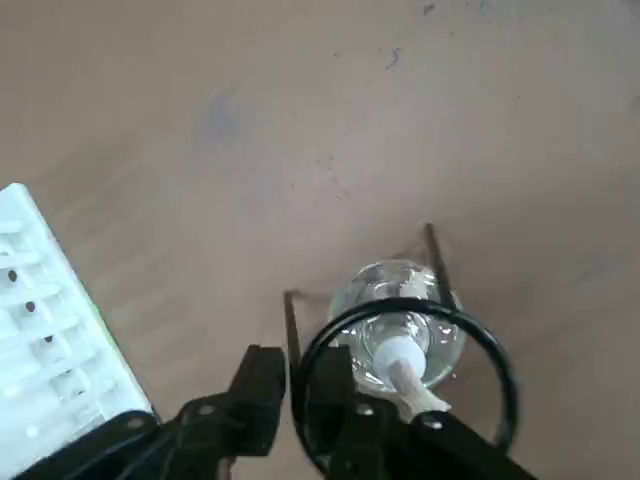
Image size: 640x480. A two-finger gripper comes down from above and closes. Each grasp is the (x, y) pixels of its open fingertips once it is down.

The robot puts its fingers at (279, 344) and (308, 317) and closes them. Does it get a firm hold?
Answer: Yes

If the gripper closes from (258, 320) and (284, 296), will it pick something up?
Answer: No

